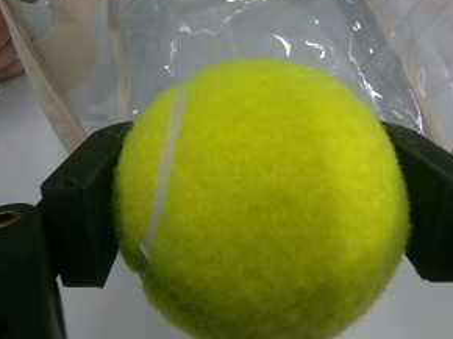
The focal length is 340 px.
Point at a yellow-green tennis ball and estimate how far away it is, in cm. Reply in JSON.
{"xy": [261, 217], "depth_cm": 6.2}
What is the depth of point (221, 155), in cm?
6.6
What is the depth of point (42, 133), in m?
0.307
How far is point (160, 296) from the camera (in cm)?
6.8
